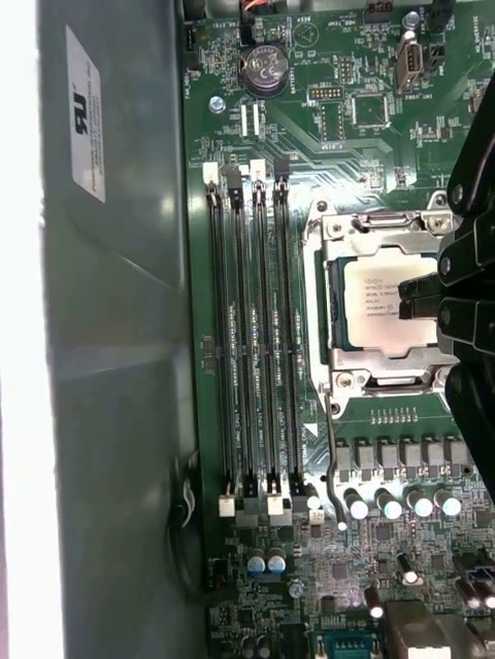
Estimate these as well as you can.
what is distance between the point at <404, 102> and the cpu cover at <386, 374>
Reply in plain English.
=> About 129 millimeters, straight-line.
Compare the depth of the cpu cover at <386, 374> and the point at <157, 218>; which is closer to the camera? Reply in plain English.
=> The point at <157, 218> is closest.
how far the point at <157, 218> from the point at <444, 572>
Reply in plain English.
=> About 198 millimeters, straight-line.
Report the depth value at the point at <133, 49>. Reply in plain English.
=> Approximately 126 millimeters.
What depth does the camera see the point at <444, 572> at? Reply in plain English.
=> Around 186 millimeters.
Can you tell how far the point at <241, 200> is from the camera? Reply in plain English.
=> 187 millimeters.
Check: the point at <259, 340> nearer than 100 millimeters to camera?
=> No
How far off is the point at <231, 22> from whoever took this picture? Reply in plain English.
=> Roughly 195 millimeters from the viewpoint.
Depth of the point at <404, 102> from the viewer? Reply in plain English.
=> Approximately 193 millimeters.
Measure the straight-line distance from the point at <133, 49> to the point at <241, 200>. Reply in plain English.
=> That's roughly 75 millimeters.
